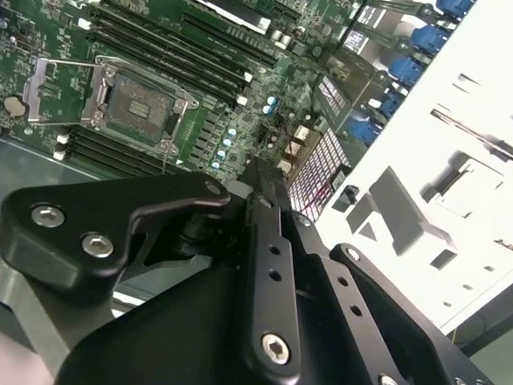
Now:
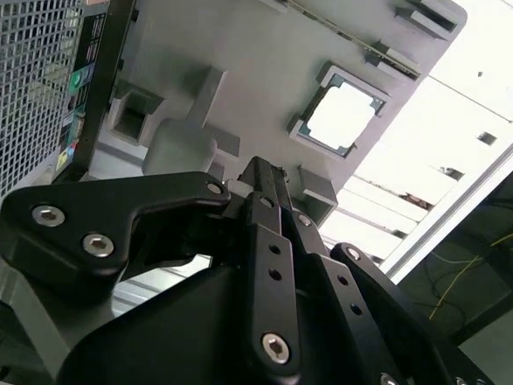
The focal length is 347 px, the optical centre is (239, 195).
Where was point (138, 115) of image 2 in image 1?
hidden
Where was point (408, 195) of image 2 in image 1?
[500, 240]
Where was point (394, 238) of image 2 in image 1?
[486, 272]
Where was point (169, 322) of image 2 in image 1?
on the gripper
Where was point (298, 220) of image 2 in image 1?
on the gripper
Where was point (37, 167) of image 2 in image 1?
hidden
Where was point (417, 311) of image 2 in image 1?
on the gripper
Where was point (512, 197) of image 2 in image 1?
out of view
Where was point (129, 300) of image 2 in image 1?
hidden
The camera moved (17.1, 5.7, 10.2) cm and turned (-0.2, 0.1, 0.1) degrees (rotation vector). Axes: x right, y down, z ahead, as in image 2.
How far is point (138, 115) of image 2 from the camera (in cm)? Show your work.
Match in image 1: hidden, so can't triangulate
Depth by eye ≈ 28.5 cm
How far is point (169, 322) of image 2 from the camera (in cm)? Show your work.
Match in image 1: it moves with the camera, so can't triangulate
Depth by eye ≈ 6.7 cm
